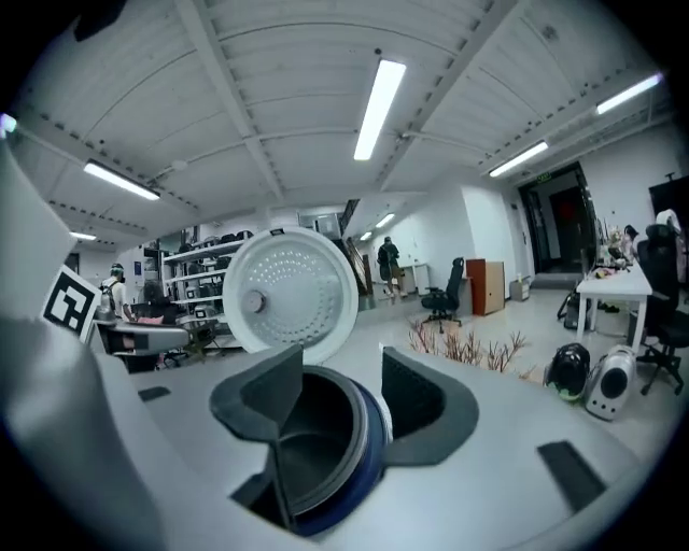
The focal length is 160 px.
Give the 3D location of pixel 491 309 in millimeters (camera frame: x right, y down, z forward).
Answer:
(2541, 690, 2181)

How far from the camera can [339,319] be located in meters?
0.291

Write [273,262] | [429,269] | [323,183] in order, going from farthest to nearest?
[429,269], [323,183], [273,262]

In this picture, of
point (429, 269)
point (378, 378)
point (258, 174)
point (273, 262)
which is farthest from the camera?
point (429, 269)

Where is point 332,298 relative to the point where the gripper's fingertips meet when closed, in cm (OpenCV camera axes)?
(-1.4, 0.1, 19.0)

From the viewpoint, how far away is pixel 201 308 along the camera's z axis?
2270 mm

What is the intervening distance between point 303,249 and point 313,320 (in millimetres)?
135

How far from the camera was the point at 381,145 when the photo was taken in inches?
78.23

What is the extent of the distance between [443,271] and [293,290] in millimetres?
3649

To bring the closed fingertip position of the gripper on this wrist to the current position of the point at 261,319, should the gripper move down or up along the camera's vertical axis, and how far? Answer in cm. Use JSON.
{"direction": "down", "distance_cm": 4.5}

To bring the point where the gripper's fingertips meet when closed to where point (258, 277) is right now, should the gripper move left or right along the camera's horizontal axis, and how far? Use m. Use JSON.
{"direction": "left", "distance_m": 0.160}

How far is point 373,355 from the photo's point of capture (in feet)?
6.277

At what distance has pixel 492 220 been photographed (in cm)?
240.6

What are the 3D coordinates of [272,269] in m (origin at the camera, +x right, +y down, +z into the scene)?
(-0.137, 0.000, 0.301)

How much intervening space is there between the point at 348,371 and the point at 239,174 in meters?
3.131

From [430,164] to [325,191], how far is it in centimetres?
202.5

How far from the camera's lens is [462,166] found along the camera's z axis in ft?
7.836

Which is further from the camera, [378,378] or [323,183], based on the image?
[323,183]

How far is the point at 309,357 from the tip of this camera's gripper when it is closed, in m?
0.212

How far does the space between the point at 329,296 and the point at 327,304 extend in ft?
0.048

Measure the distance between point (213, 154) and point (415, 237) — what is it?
4.373 m

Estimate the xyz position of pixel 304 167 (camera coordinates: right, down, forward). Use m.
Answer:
(-0.626, -1.622, 2.297)

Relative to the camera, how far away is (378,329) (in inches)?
107.69

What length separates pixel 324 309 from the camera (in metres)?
0.296

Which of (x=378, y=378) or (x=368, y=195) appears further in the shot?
(x=368, y=195)

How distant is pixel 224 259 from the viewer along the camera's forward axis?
2.458m
